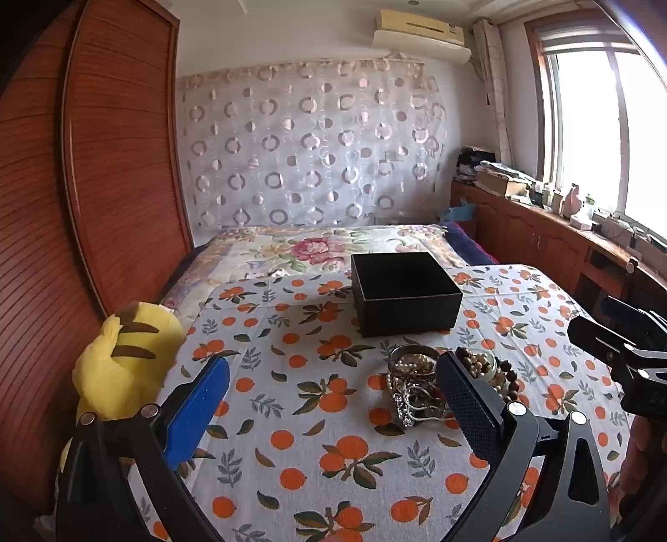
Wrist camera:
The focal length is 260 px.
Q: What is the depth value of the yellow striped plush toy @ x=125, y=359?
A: Around 14.2 in.
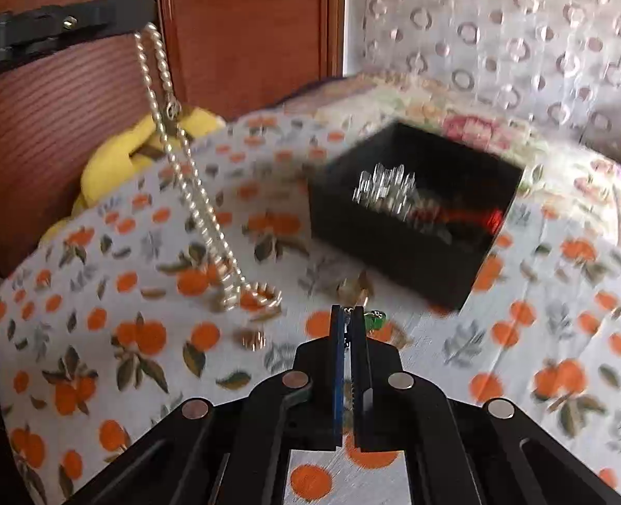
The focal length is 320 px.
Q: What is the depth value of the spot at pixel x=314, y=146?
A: Around 13.8 in.
